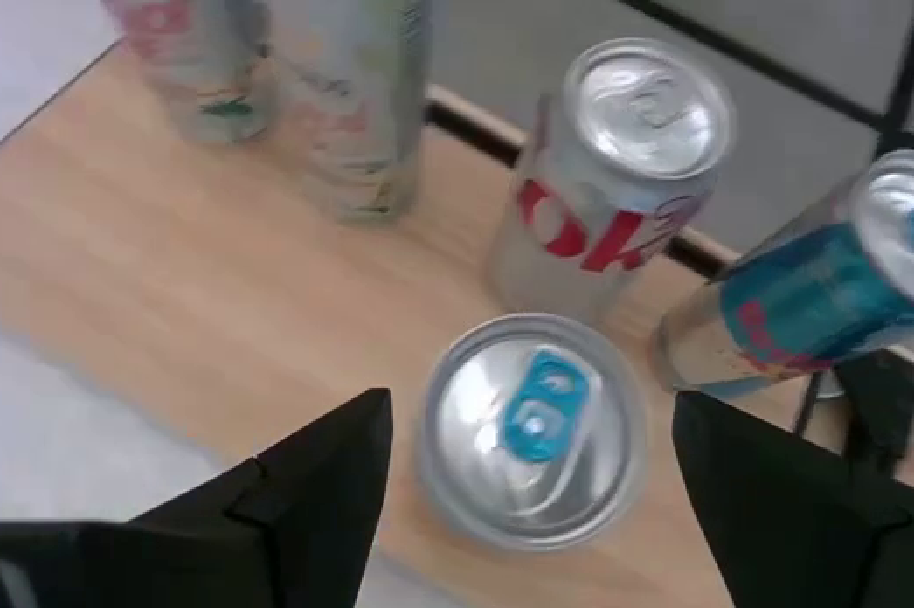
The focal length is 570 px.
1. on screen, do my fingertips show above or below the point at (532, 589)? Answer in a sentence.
In the frame, the fingertips are above the point at (532, 589).
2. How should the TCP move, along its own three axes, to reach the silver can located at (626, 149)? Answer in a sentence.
The end effector reaches the silver can located at (626, 149) with its fingertips after moving 1 inch right, 2 inches up and 3 inches forward.
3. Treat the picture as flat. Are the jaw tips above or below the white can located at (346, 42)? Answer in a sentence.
The jaw tips appear below the white can located at (346, 42) in the picture.
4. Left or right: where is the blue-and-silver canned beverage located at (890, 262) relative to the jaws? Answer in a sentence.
To grasp the blue-and-silver canned beverage located at (890, 262), the jaws have to slide right.
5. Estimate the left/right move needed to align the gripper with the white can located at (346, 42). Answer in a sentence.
The arm's lateral step to align the jaws with the white can located at (346, 42) is 2 inches left.
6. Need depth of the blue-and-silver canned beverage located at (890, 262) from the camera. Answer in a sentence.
The range from the camera to the blue-and-silver canned beverage located at (890, 262) is 6 inches.
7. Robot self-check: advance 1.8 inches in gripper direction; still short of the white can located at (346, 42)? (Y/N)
Y
